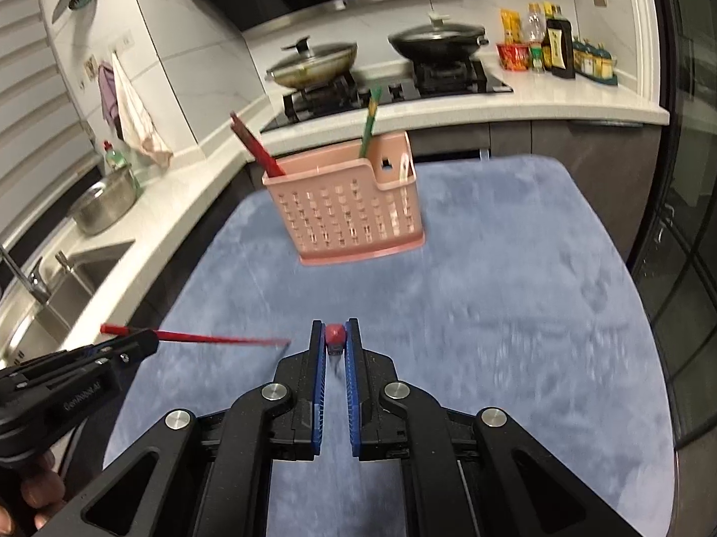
| the pink perforated plastic basket est. width | 17.8 cm |
| measured depth of the brighter red chopstick seen at (112, 330) | 16.8 cm |
| the towel seen at (139, 132) depth estimate | 74.8 cm |
| real distance the towel seen at (139, 132) to the pink perforated plastic basket seen at (344, 207) | 76.4 cm |
